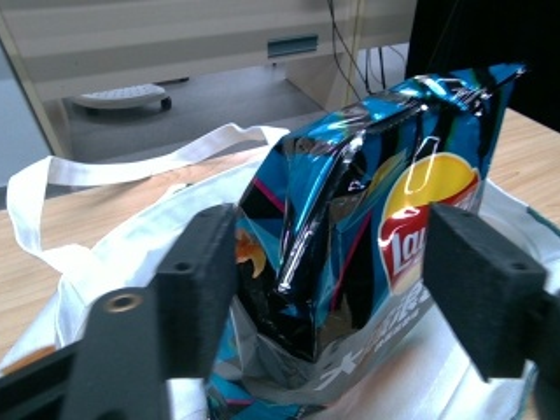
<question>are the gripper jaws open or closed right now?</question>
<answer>The jaws are open, with a wide gap between them.</answer>
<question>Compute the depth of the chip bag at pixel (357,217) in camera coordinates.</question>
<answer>It's roughly 4.6 inches from the lens.</answer>
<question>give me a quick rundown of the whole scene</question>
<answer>Two black gripper fingers frame a shiny blue and black Lay's packet that sits upright at a white cloth bag with a looped handle. The bag is on a light wood-look tabletop. Behind it are a pale panel, some dark cables and a grey floor.</answer>
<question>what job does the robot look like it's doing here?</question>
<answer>Bagging or unbagging a snack packet</answer>
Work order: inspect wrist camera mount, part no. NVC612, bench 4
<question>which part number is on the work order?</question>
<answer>The part number is NVC612.</answer>
